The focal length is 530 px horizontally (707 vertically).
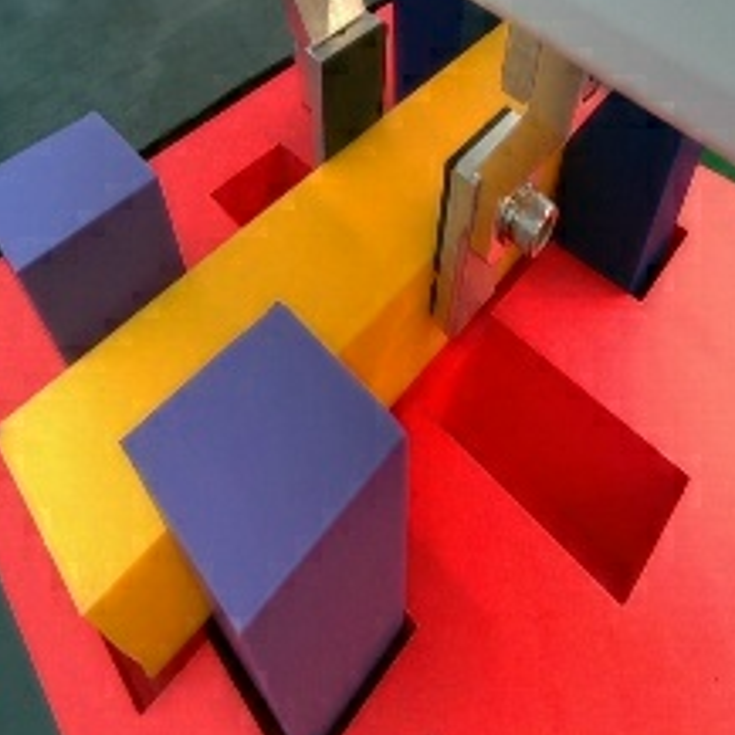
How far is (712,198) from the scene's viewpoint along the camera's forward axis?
0.182m

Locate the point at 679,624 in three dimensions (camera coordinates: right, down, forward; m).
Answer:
(0.068, 0.042, 0.115)

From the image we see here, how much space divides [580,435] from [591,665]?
5.5cm

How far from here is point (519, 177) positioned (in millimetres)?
109

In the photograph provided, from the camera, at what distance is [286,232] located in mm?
127

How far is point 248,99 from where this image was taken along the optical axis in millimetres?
225

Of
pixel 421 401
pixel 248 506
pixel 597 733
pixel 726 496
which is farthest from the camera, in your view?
pixel 421 401

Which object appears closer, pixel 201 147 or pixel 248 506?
pixel 248 506

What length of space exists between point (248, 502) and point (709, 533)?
0.366 ft

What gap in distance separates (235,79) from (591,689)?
1.013 ft

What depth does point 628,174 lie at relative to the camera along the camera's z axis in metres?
0.145

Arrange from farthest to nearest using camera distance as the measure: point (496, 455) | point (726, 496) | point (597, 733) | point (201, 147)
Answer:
point (201, 147), point (496, 455), point (726, 496), point (597, 733)

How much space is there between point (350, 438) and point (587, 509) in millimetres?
117

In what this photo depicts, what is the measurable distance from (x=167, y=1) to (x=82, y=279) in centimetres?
25.0

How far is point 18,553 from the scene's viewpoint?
4.97 inches

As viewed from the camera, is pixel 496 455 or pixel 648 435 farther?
pixel 496 455

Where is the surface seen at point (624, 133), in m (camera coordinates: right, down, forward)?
(0.069, -0.047, 0.141)

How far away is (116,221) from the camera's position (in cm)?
10.7

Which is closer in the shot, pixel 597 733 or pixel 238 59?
pixel 597 733

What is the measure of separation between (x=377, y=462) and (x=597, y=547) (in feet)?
0.406

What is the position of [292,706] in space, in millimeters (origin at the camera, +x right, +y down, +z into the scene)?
(-13, 43, 90)

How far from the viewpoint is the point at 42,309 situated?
0.104 metres

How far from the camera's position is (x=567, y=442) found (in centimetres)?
15.9
